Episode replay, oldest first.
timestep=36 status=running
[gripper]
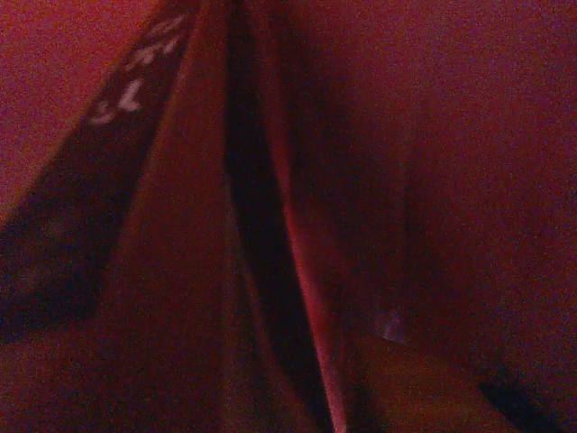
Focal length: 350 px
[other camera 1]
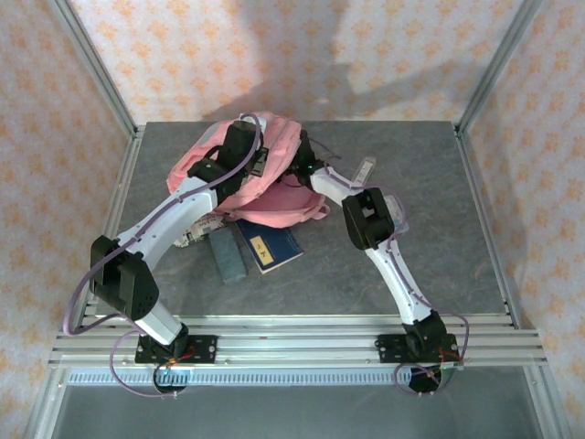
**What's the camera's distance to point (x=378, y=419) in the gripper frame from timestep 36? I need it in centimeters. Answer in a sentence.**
Point (x=378, y=419) in the gripper frame from timestep 36 sits 5.5 centimetres from the camera.

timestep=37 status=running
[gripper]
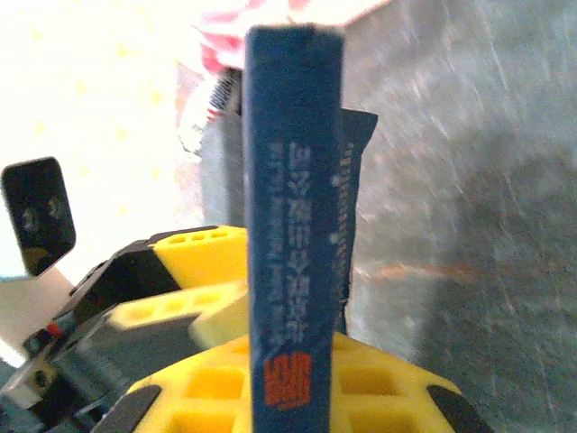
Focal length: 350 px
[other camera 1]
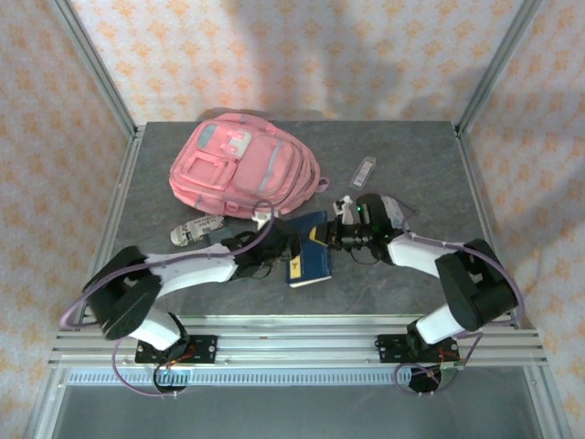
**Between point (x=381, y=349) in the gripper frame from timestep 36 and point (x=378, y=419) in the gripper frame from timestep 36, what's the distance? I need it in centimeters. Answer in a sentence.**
The vector from point (x=381, y=349) in the gripper frame from timestep 36 to point (x=378, y=419) in the gripper frame from timestep 36 has a length of 2.3 centimetres.

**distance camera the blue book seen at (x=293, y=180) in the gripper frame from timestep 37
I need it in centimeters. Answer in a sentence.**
The camera sees the blue book seen at (x=293, y=180) in the gripper frame from timestep 37 at a depth of 4.3 centimetres.

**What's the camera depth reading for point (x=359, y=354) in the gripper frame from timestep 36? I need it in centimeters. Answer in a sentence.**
The distance between the camera and point (x=359, y=354) in the gripper frame from timestep 36 comes out to 7.6 centimetres.

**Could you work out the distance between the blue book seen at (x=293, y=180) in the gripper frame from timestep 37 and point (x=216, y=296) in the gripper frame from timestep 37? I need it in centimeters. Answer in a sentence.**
A string stretched from the blue book seen at (x=293, y=180) in the gripper frame from timestep 37 to point (x=216, y=296) in the gripper frame from timestep 37 would measure 9.4 centimetres.

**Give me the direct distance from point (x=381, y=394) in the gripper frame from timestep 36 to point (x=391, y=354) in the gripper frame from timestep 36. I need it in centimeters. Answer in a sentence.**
The segment joining point (x=381, y=394) in the gripper frame from timestep 36 and point (x=391, y=354) in the gripper frame from timestep 36 has a length of 1.5 centimetres.

